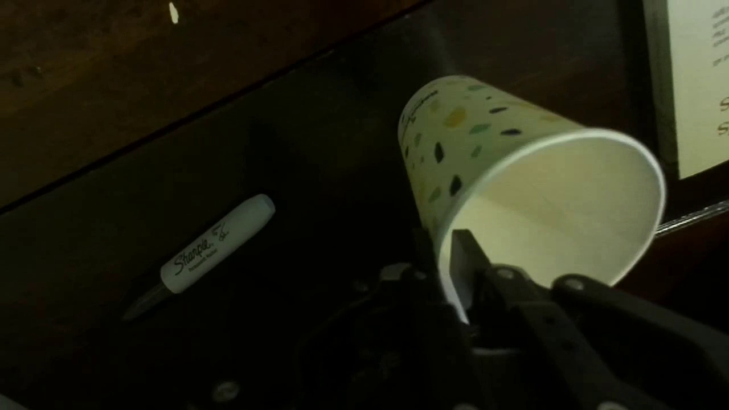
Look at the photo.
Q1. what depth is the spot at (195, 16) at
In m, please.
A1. Close to 0.196m.

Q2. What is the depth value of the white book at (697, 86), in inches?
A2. It's 9.1in away.

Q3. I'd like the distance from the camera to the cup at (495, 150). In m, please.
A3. I'd estimate 0.142m.

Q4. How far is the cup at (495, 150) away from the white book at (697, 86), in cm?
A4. It's about 17.0cm.

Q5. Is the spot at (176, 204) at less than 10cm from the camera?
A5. No

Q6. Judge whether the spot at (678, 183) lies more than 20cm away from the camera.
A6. Yes

